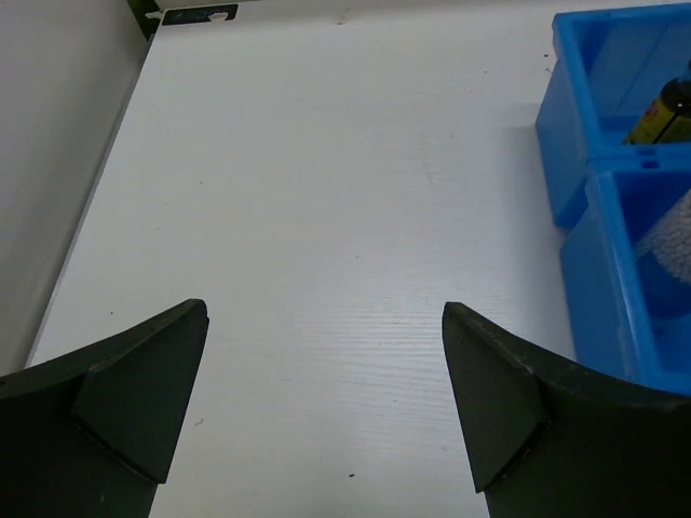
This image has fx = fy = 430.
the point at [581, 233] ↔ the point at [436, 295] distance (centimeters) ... 12.2
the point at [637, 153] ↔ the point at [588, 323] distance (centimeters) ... 11.9
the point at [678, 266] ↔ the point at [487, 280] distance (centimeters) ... 14.1
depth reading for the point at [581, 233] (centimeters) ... 31.1
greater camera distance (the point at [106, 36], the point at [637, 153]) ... point at [106, 36]
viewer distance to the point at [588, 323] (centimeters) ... 29.9
